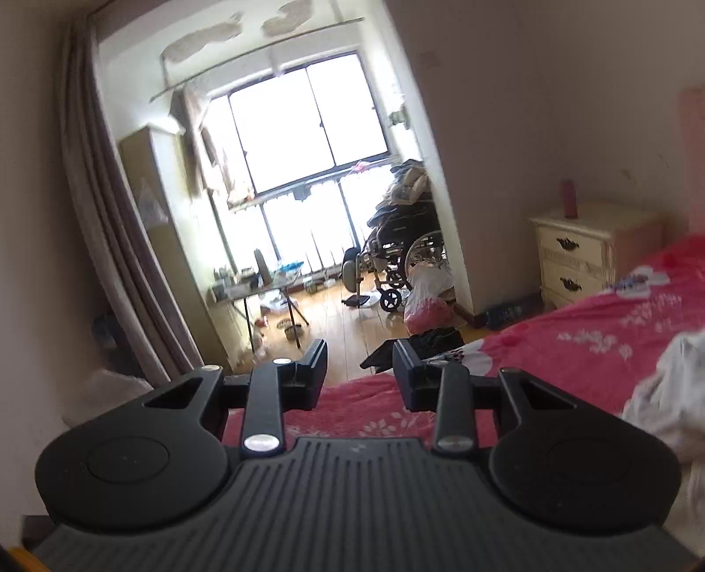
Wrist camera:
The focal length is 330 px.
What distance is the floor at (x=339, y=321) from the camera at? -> Roughly 8.5 ft from the viewpoint.
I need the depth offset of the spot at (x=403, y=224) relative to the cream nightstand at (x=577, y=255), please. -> The spot at (x=403, y=224) is farther by 3.3 ft.
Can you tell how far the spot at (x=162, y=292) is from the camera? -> 5.3 ft from the camera.
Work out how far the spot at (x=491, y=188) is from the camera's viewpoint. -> Around 5.1 ft.
